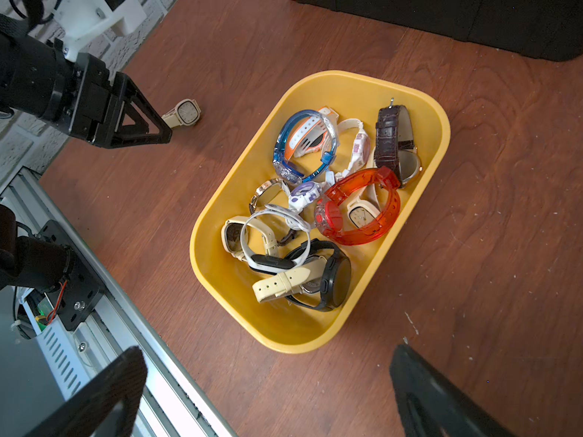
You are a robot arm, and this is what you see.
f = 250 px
Reading the image from its top edge downward, does the red translucent watch @ (x=327, y=214) come before the beige watch @ (x=183, y=115)?
Answer: no
If I pad the canvas so the beige watch @ (x=183, y=115) ends up centred, which side needs the extra padding, right or left?
Answer: left
Nudge the red translucent watch @ (x=327, y=214) a little rightward in the picture: are the beige watch @ (x=183, y=115) and the red translucent watch @ (x=327, y=214) then further apart or closer together?
Answer: further apart
